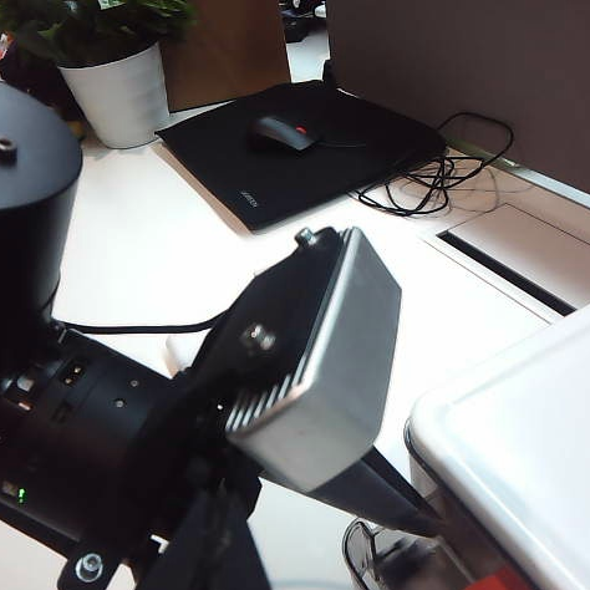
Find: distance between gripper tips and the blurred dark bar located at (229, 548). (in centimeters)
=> 1.3
